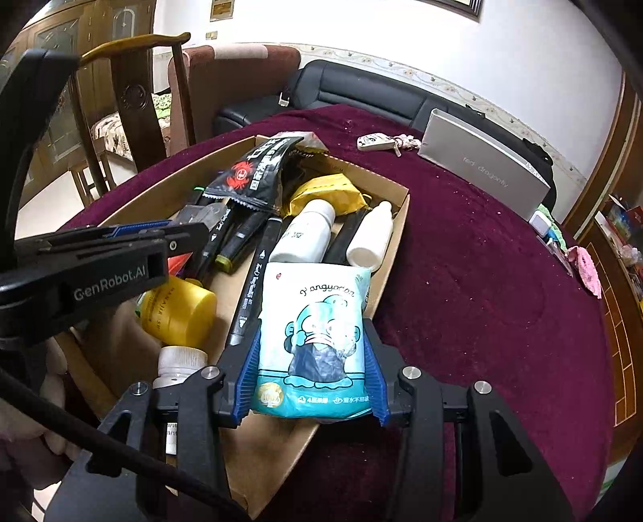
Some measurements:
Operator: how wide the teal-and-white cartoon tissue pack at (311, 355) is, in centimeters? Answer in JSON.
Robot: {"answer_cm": 4.3}
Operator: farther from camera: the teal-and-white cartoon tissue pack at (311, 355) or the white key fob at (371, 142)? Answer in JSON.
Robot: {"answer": "white key fob"}
